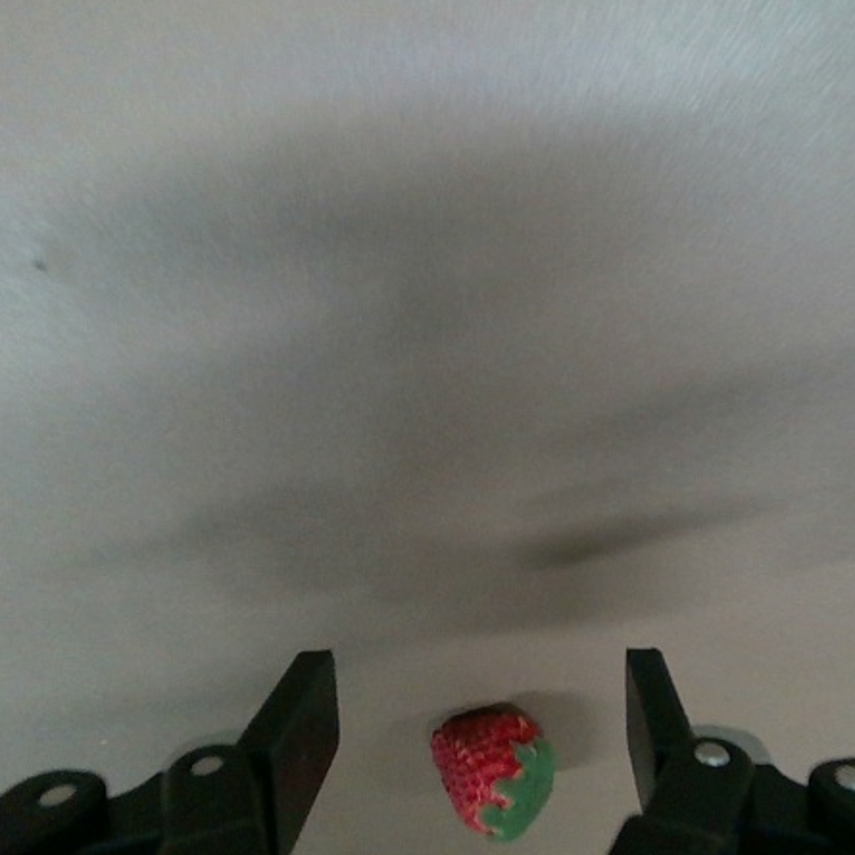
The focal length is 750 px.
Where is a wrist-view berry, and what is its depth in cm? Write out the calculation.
Pixel: (492, 773)
Endpoints: (474, 709), (523, 832)
Span in pixels = √((523 − 474)² + (832 − 709)²) = 132 px
Real span ≈ 3.7 cm
Distance from the camera = focal length × real span / span in pixels = 750 × 3.7 / 132 = 21.0 cm
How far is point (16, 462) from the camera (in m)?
0.202
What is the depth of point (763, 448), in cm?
19.0
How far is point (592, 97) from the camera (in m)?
0.163
